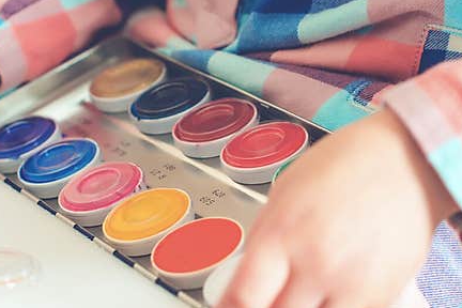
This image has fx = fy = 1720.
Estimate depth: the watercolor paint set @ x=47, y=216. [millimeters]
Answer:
The depth is 580 mm.
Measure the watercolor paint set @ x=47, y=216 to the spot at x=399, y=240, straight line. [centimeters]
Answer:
Approximately 13.6 cm.
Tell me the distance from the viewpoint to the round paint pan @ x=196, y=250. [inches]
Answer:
21.4 in or so.
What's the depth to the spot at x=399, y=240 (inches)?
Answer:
The camera is 19.5 in from the spot at x=399, y=240.
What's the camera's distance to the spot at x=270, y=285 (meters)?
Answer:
That's 0.485 m.
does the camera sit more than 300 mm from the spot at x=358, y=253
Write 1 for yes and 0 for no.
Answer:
1
